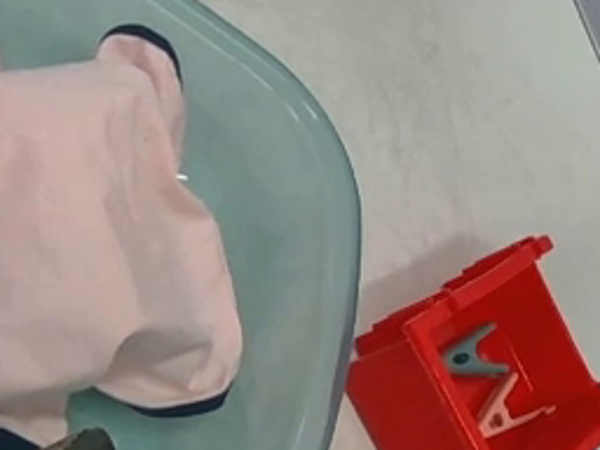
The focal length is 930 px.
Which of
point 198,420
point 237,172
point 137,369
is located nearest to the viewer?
point 137,369

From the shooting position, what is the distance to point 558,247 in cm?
68.0

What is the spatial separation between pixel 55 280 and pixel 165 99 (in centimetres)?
12.3

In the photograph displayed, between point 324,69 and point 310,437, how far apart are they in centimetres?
28.7

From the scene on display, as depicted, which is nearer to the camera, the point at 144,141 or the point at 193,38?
the point at 144,141

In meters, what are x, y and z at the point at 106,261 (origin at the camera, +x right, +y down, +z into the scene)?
(-0.071, 0.014, 0.352)

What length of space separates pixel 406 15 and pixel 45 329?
407mm

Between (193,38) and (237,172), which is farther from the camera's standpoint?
(237,172)

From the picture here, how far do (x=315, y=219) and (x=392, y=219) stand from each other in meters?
0.143

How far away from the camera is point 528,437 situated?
1.800ft

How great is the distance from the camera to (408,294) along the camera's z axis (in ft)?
1.858

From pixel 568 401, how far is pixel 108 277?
344 millimetres

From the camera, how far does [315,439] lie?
0.371 m

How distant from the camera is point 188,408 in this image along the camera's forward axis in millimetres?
411

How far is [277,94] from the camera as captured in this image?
0.458m

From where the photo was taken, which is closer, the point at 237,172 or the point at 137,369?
the point at 137,369

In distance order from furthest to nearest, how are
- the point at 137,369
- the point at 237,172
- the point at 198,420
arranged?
the point at 237,172
the point at 198,420
the point at 137,369

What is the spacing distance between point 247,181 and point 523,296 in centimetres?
20.8

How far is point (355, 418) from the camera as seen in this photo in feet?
1.665

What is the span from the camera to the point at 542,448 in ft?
1.701

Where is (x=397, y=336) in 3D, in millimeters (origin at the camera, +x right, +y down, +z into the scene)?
(51, 58, 474)

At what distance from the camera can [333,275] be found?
426 millimetres

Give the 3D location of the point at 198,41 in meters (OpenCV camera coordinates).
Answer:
(-0.046, -0.083, 0.447)
